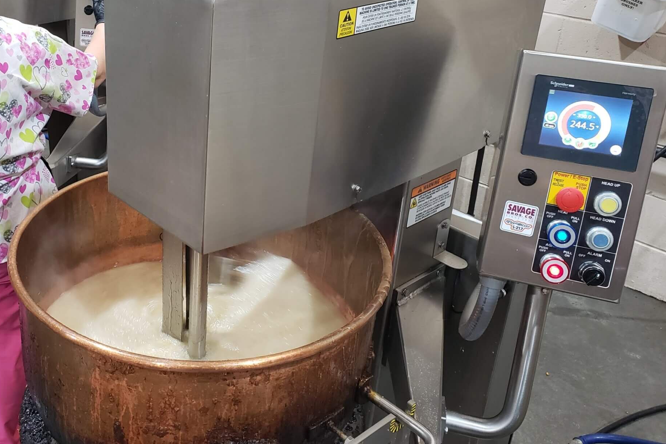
Operator: Camera distance of the rubber hose at (479, 311)? Measure in m. Leave out the unit.
Robot: 1.91
